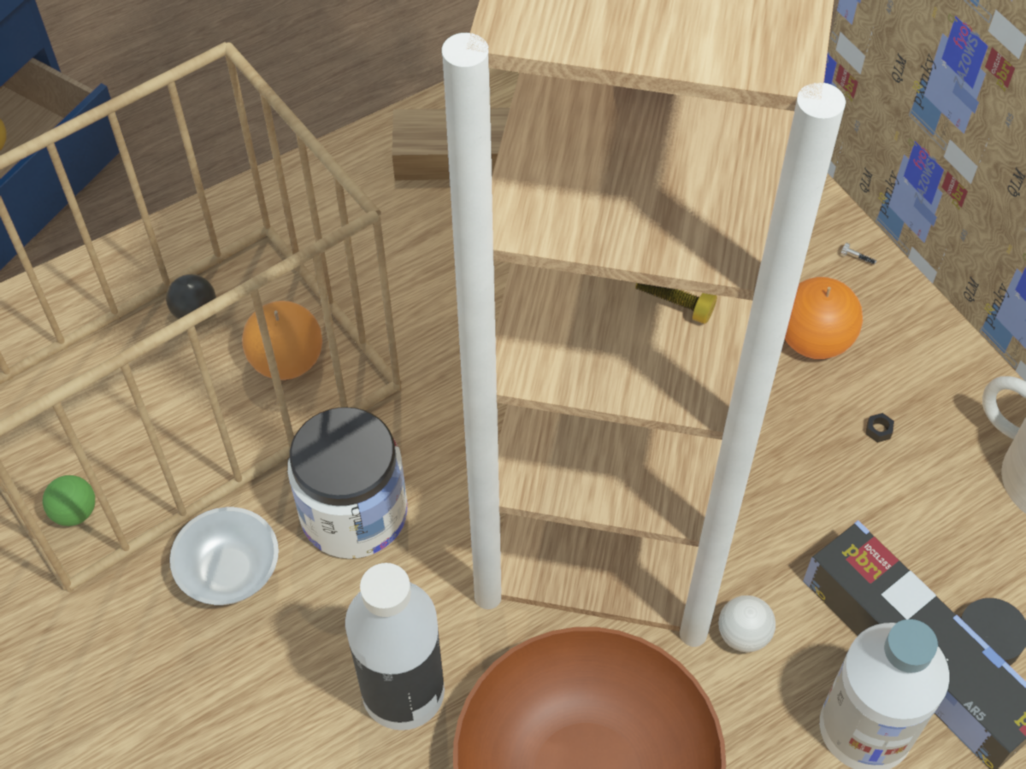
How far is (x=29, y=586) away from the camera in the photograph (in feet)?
3.716

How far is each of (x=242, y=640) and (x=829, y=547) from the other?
425 millimetres

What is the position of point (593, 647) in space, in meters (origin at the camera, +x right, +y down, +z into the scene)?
(0.056, 0.182, 1.072)

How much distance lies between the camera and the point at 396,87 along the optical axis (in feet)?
8.465

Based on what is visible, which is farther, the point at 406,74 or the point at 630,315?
the point at 406,74

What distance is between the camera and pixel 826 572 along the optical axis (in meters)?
1.091

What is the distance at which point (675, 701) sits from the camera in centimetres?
105.9

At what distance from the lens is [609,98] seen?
824 millimetres

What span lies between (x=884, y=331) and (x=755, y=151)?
1.593 ft

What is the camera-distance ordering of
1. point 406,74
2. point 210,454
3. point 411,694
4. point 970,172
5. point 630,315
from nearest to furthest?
point 630,315
point 411,694
point 210,454
point 970,172
point 406,74

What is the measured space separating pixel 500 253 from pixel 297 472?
35.8 cm

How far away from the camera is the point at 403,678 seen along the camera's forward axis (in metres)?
0.995

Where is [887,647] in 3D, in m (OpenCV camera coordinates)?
(0.230, 0.162, 0.949)

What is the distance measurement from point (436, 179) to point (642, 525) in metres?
0.460

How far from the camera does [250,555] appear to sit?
3.743ft

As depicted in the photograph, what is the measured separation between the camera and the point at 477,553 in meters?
1.047

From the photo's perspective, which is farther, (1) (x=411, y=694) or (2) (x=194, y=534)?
(2) (x=194, y=534)
